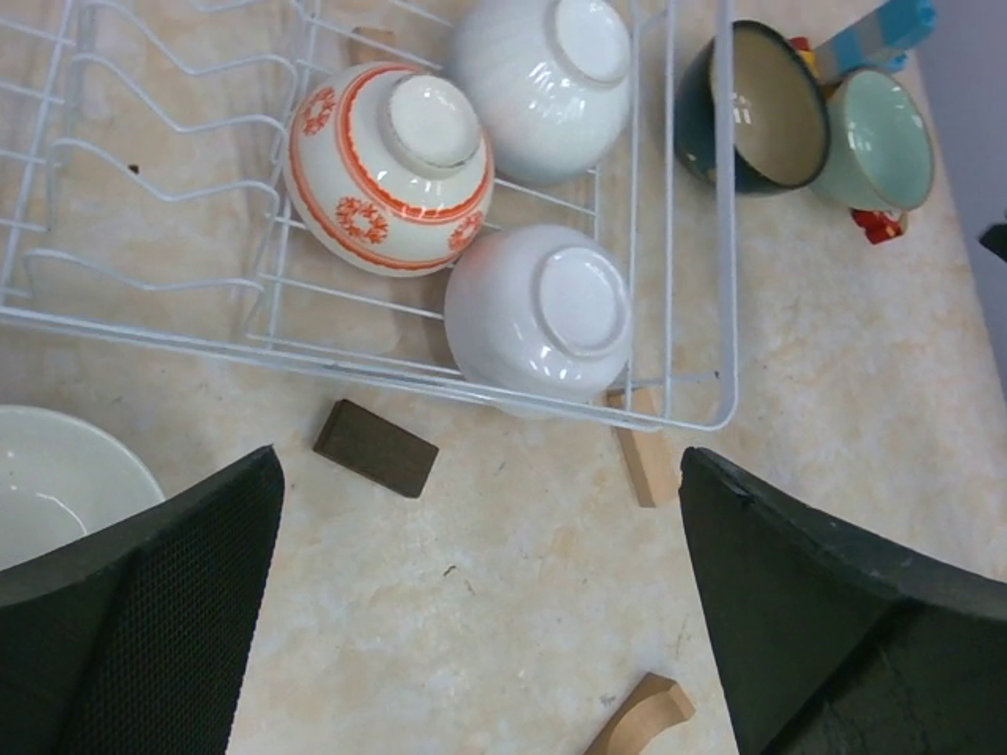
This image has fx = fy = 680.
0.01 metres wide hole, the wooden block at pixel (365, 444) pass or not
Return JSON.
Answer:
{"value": false}
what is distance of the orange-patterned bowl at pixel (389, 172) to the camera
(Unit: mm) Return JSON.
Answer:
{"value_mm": 314}
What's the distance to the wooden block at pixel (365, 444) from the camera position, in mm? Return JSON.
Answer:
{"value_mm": 352}
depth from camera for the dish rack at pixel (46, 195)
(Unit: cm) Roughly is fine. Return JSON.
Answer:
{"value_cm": 31}
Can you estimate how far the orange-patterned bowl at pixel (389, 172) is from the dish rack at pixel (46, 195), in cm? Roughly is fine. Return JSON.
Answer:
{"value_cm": 16}
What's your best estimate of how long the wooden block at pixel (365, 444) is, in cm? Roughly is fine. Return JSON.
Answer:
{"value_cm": 6}
